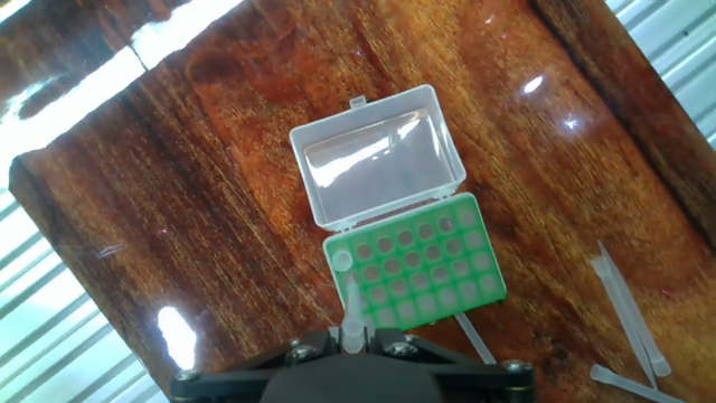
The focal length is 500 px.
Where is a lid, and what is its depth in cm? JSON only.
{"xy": [376, 155], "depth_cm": 50.8}
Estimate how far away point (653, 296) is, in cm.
52.6
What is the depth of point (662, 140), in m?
0.523
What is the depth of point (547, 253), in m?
0.525
